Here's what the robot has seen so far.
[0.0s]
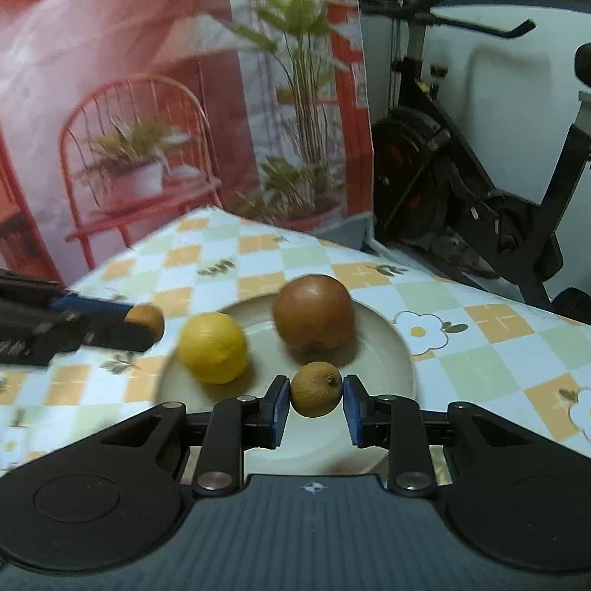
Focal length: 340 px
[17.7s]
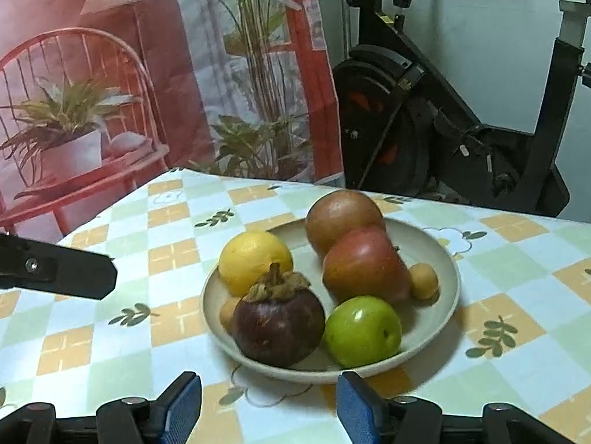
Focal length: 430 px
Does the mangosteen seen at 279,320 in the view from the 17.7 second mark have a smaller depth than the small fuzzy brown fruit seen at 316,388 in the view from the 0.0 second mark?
no
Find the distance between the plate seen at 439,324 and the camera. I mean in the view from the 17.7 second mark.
10.3in
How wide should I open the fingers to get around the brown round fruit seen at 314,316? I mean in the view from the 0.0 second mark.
2.4in
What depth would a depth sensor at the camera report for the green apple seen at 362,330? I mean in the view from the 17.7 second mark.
9.7in
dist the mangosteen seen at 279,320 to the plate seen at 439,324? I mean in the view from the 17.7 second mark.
4.1in
